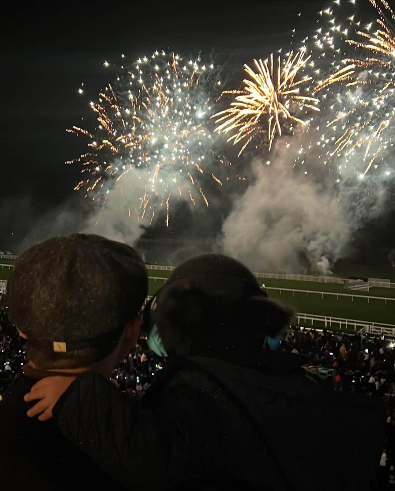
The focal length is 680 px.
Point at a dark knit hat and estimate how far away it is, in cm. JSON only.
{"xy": [213, 305], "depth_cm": 110.7}
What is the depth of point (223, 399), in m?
0.982
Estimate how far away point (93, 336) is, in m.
1.010
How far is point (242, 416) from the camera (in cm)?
97.8
